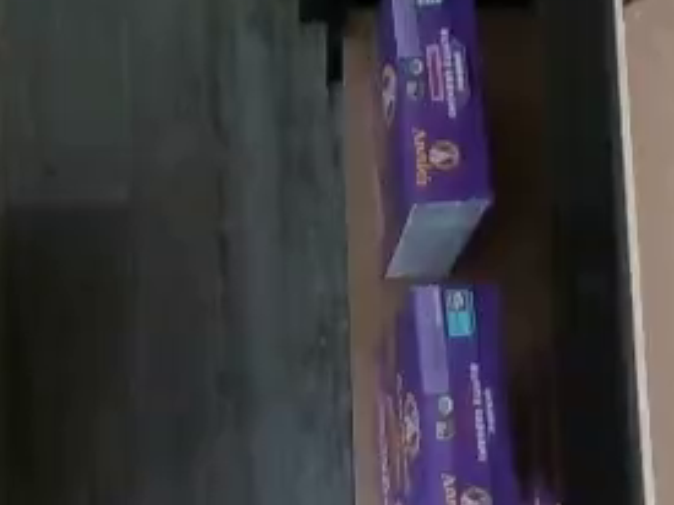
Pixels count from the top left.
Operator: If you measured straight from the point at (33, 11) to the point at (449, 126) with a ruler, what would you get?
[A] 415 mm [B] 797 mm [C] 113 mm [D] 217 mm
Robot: [A]
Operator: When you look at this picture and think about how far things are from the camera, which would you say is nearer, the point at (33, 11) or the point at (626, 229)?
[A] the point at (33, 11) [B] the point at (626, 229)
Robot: [B]
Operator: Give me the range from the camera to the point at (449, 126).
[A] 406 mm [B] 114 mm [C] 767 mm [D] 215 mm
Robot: [C]
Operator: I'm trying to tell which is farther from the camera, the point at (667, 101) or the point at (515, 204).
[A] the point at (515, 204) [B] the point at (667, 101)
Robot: [A]
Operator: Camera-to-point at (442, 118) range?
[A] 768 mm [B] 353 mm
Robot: [A]
